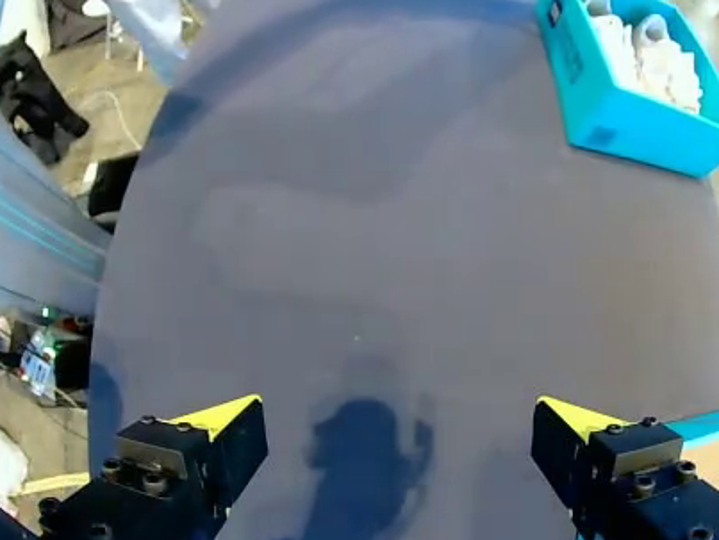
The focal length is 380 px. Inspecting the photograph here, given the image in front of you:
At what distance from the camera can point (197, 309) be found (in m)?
0.42

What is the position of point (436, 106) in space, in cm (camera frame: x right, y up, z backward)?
(10.5, 23.5, -49.3)

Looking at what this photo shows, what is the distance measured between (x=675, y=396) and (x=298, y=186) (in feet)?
1.93

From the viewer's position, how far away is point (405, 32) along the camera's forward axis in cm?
54.2

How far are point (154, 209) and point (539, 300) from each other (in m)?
0.52

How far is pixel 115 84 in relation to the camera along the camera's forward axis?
1.55 meters

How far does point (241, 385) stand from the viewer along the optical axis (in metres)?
0.40

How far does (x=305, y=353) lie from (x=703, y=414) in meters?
0.57

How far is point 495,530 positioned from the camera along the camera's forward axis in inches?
13.22

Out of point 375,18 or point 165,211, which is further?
point 375,18

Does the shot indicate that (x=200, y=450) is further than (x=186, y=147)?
No

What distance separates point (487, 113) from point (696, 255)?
0.41m

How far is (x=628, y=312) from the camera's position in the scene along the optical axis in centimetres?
39.8

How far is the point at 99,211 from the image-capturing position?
36.76 inches

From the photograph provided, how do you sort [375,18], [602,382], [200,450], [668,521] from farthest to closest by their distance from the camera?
[375,18] > [602,382] > [200,450] > [668,521]

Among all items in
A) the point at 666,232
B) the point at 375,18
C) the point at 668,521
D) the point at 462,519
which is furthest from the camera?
the point at 375,18

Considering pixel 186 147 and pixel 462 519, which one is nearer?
pixel 462 519

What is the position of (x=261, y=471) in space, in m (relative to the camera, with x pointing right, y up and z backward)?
(-0.115, -0.223, -0.368)

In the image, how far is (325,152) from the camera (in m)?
0.47

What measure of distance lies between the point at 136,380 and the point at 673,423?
70.5 cm

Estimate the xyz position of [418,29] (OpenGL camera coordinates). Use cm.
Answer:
(9.0, 41.4, -54.4)

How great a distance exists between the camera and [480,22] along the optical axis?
1.809 ft

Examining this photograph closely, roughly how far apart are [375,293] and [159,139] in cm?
40.7
